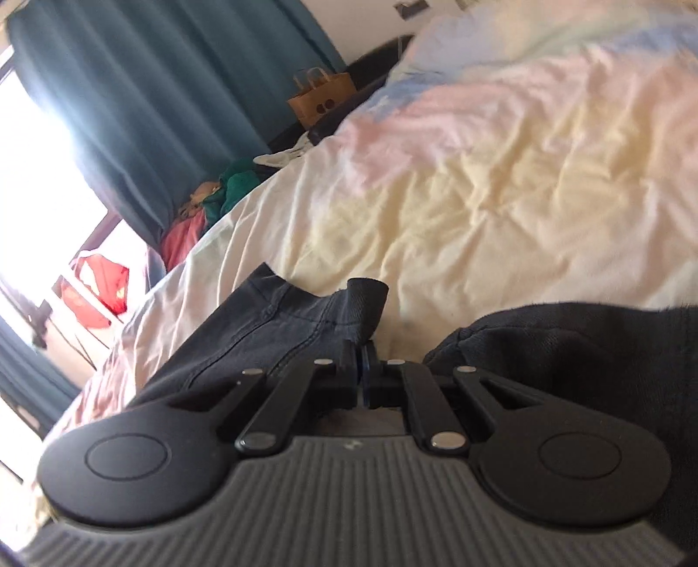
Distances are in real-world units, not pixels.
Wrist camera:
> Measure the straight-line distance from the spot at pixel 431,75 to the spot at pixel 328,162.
Approximately 35.5 cm.
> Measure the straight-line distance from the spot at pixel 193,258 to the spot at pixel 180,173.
Approximately 114.4 cm.
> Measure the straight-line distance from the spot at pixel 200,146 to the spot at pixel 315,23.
Approximately 100.1 cm.
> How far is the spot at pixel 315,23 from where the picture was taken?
Maybe 151.6 cm.
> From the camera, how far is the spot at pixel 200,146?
I'd estimate 143.2 cm.
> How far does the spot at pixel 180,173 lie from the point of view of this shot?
139.6 cm or so.
